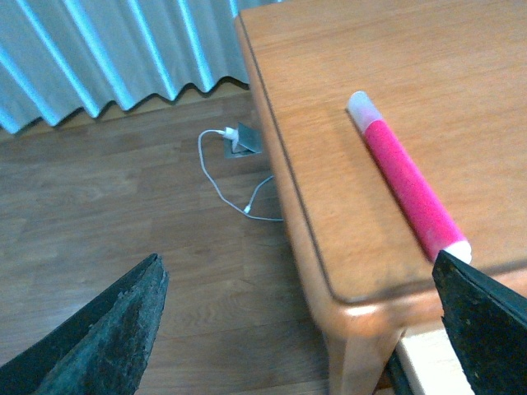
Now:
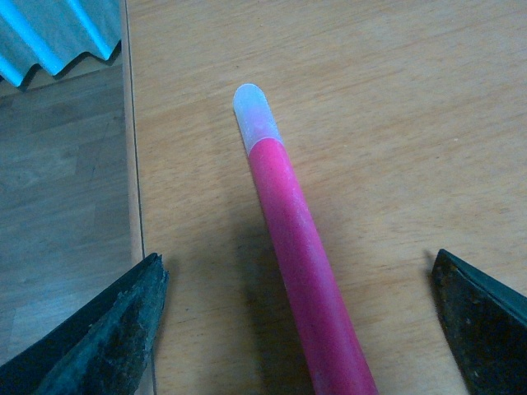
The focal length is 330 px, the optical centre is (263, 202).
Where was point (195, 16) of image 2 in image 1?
[304, 55]
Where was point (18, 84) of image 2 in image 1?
[95, 115]
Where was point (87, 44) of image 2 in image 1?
[158, 86]
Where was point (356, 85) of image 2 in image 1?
[430, 99]
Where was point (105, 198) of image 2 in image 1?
[161, 215]
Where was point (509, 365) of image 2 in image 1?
on the gripper
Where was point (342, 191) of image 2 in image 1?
[428, 155]
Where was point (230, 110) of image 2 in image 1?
[343, 110]
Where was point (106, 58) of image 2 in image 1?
[172, 98]
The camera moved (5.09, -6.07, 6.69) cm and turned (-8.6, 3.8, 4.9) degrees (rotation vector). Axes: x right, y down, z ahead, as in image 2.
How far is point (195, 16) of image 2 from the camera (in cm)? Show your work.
In image 1: (304, 55)
Lens distortion: small
With the camera's turn undone = (304, 55) rotated by (8.6, -3.8, -4.9) degrees = (269, -10)
Parallax in x = 269 - 195 = 74 px
Pixels from centre = 269 - 263 = 6 px
Depth = (focal length * move right - pixels from centre * move ahead) / parallax = (330 * 5.09 - 6 * 6.69) / 74 = (1679.7 - 40.14) / 74 = 1639.56 / 74 = 22.2 cm
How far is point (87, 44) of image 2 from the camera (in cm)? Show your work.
In image 1: (158, 86)
Lens distortion: small
With the camera's turn undone = (158, 86) rotated by (8.6, -3.8, -4.9) degrees = (113, 34)
Parallax in x = 113 - 87 = 26 px
Pixels from centre = 113 - 263 = -150 px
Depth = (focal length * move right - pixels from centre * move ahead) / parallax = (330 * 5.09 - (-150) * 6.69) / 26 = (1679.7 - (-1003.5)) / 26 = 2683.2 / 26 = 103.2 cm
